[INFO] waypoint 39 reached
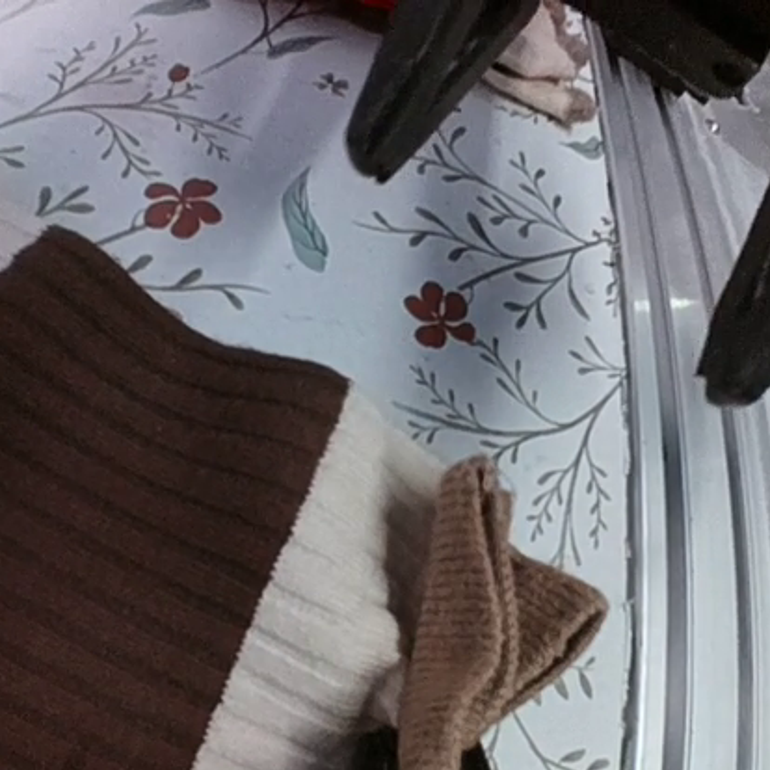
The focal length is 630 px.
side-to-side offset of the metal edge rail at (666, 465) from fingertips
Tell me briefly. 6.6 cm right, approximately.
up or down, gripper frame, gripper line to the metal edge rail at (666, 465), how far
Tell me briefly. 1.0 cm up in the wrist view.
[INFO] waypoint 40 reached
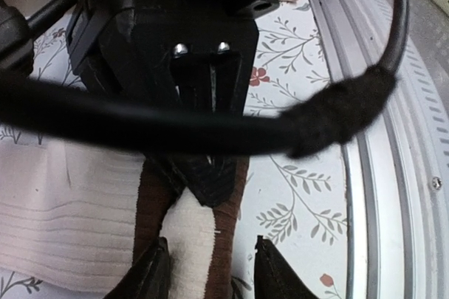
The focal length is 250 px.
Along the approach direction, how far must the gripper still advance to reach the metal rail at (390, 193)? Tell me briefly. Around 3.4 cm to go.
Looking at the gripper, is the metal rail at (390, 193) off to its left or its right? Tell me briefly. Right.
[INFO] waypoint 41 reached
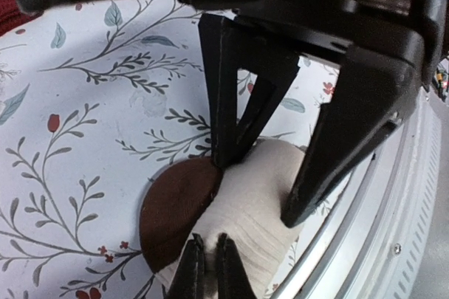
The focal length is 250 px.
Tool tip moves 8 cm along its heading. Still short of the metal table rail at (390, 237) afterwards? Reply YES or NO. NO
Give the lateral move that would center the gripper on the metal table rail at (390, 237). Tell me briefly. Roughly 15.0 cm right.
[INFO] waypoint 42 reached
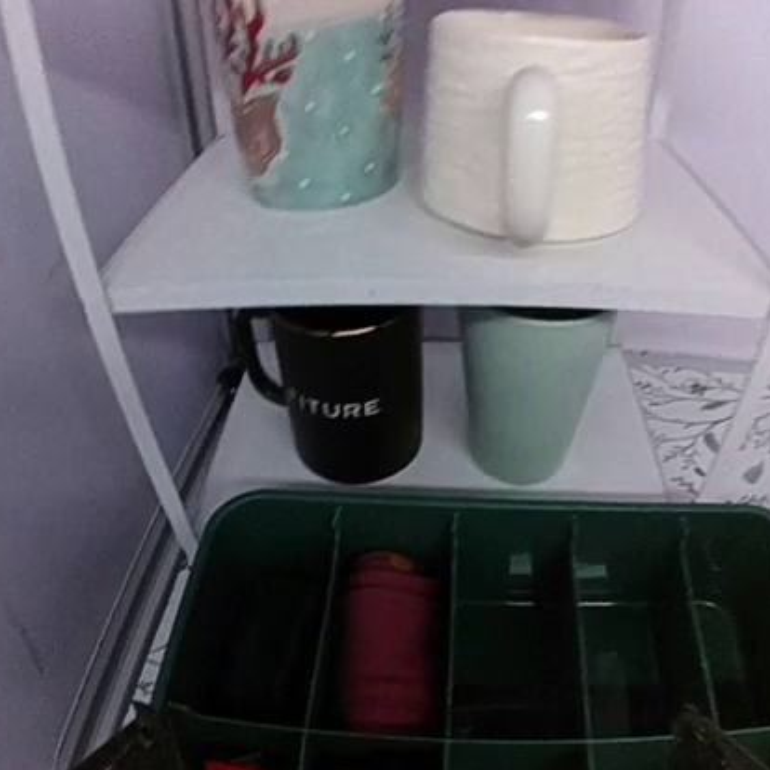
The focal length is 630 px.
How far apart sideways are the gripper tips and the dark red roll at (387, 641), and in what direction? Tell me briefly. My estimate is 1.5 cm left.
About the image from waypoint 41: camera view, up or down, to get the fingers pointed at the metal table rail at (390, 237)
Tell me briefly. Shift down.
